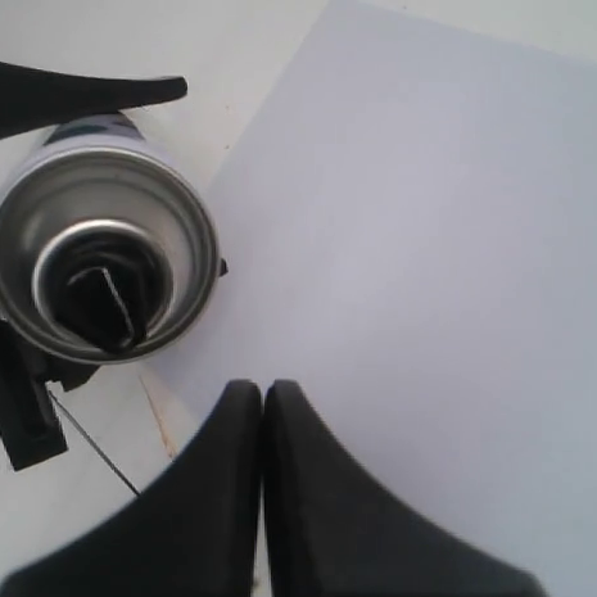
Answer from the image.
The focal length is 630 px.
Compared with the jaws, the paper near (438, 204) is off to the right.
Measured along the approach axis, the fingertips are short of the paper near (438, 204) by 5.9 inches.
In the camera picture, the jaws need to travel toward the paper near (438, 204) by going up.
